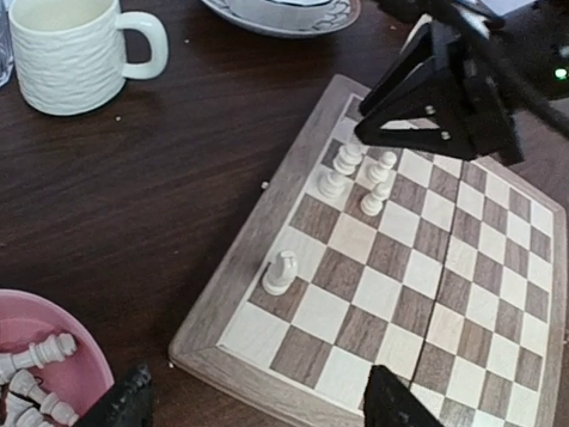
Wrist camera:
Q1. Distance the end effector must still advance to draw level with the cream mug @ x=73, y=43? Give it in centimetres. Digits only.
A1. 21.3

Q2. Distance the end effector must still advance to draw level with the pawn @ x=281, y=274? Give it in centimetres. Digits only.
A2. 11.2

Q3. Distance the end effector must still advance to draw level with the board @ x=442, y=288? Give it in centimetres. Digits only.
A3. 14.4

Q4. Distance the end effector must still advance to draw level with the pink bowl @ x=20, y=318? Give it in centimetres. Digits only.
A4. 8.7

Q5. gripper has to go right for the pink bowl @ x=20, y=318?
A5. no

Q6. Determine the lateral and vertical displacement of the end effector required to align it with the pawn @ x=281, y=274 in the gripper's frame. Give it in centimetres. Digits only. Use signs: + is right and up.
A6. 1.2, -5.0

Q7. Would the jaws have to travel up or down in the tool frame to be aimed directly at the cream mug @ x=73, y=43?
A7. up

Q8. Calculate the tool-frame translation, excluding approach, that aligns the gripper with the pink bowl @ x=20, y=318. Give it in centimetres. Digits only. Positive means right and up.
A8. -14.3, -7.4

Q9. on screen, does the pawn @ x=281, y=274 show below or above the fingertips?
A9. above

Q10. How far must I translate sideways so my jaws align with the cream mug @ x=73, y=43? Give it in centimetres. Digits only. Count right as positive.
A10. -13.5

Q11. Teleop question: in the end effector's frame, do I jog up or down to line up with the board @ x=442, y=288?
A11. down

